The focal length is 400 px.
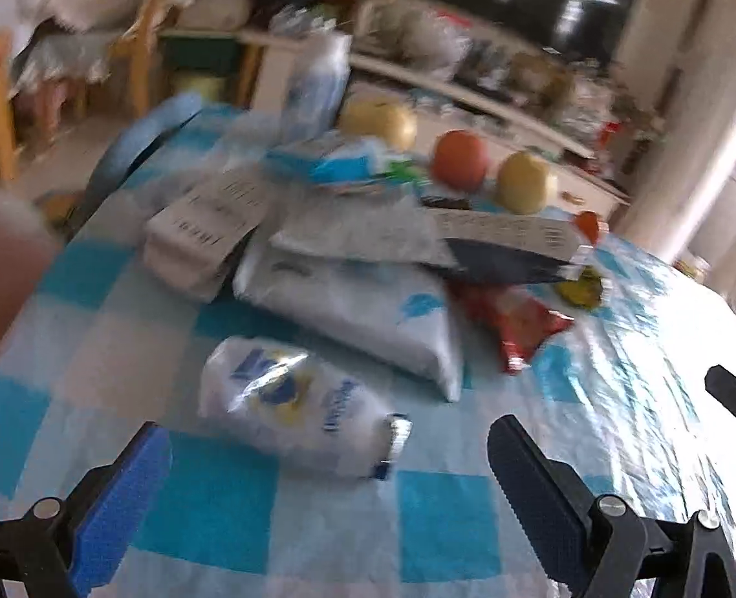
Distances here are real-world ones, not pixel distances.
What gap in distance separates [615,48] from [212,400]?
209.8 cm

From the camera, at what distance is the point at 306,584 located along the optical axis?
12.5cm

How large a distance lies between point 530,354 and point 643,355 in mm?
206

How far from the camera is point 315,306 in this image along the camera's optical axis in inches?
7.76

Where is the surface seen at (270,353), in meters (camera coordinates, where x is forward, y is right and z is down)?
(0.180, -0.045, 0.025)

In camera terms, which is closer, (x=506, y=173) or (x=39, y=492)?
(x=39, y=492)

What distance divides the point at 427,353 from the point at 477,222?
0.12 metres

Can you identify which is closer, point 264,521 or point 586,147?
point 264,521

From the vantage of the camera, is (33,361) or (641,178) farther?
(641,178)

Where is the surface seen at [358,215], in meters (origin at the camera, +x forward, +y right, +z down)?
(0.216, -0.005, -0.046)

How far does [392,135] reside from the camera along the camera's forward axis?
39.5cm

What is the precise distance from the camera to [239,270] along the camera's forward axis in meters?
0.19

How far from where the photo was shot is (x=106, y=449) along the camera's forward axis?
13.4 cm

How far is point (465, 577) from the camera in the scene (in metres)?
0.14

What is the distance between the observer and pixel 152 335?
185mm

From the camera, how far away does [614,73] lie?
140.1cm

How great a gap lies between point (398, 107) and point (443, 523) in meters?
0.39
